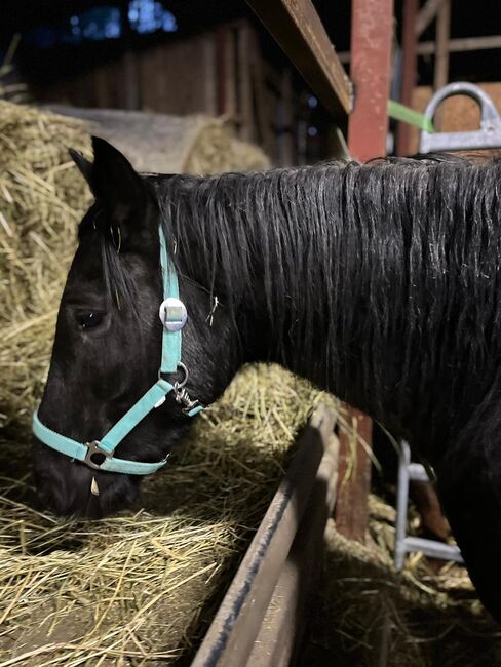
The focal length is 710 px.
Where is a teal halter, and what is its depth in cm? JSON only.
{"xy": [146, 402], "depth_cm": 114.6}
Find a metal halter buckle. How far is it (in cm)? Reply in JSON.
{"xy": [184, 392], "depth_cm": 114.8}
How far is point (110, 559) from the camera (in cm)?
130.5
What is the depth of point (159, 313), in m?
1.112
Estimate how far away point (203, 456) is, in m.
1.691
